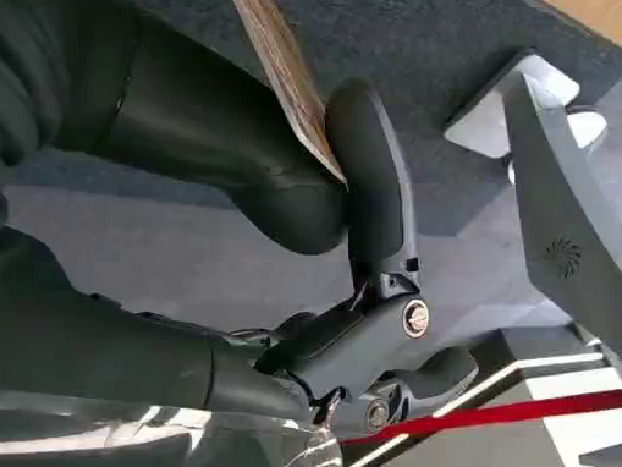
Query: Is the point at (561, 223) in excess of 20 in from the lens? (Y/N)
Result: Y
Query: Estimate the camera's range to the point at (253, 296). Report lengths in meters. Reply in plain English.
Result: The point at (253, 296) lies at roughly 2.032 m from the camera.
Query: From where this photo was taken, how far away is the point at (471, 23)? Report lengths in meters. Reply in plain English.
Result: From the viewpoint of this photo, the point at (471, 23) is 1.203 m away.
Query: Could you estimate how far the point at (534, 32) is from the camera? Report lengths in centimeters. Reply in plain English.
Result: Measured from the camera, the point at (534, 32) is 125.8 cm away.
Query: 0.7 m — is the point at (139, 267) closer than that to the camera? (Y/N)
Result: N
